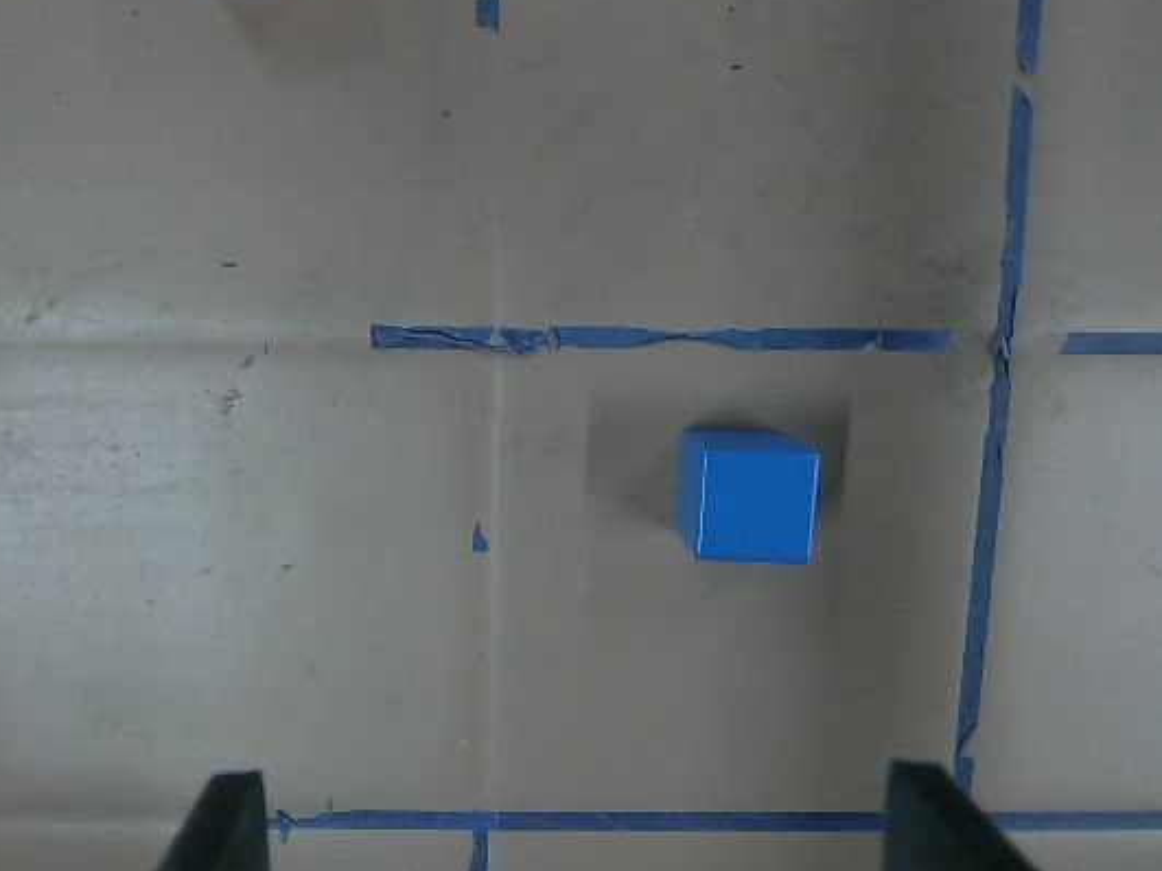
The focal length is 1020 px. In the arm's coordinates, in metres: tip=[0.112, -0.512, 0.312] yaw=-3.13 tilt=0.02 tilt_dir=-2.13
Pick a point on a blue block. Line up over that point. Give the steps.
Blue block: at (745, 500)
Going straight down, the gripper lands at: (516, 483)
Gap right in the picture ≈ 0.093 m
Gap up in the picture ≈ 0.000 m
Picture right, in the arm's axes = (cos(yaw), sin(yaw)) = (cos(-3.13), sin(-3.13)) = (-1.000, -0.012)
Picture up, in the arm's axes = (-sin(yaw), cos(yaw)) = (0.012, -1.000)
Move = gap right × picture right + gap up × picture up = 0.093 × (-1.000, -0.012) + 0.000 × (0.012, -1.000) = (-0.093, -0.001) m
Target = tip + move = (0.112, -0.512) + (-0.093, -0.001) = (0.019, -0.513) m
Length of the move = √((-0.093)² + (-0.001)²) = 0.093 m
Lined up before moving (within 0.02 m)? 0.093 ≥ 0.02, so no
